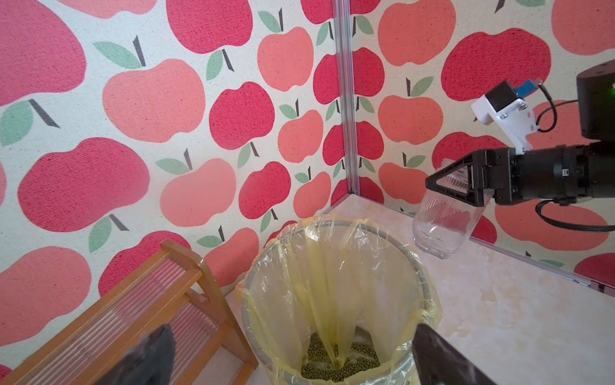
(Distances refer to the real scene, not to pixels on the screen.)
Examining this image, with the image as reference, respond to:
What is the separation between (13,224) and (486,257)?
3.113ft

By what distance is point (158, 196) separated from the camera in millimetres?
499

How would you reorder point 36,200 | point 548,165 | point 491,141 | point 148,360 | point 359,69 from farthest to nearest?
point 359,69
point 491,141
point 36,200
point 548,165
point 148,360

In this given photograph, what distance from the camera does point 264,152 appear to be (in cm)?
67.2

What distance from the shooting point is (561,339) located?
0.466m

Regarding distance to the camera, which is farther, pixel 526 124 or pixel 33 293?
pixel 33 293

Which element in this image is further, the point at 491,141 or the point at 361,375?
the point at 491,141

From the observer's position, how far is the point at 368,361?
0.447 metres

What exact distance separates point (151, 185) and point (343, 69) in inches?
24.66

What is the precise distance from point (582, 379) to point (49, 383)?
0.748 metres

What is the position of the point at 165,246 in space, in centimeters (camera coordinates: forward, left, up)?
(36.8, 22.5, -7.9)

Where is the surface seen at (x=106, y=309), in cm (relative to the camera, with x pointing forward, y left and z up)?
(30.1, 26.6, -14.4)

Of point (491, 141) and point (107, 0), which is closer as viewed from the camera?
point (107, 0)

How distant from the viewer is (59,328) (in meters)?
0.419

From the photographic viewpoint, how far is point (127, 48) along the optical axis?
1.364ft

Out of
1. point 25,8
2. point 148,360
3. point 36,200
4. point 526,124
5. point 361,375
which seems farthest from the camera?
point 36,200

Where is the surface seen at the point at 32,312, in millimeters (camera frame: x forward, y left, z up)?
(387, 474, -195)

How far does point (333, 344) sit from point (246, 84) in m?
0.568

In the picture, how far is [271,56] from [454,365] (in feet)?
2.207

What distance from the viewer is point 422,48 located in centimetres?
62.0

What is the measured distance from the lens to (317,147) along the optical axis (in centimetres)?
81.1

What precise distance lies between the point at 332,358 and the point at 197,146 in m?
0.495

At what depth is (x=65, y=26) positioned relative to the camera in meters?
0.354
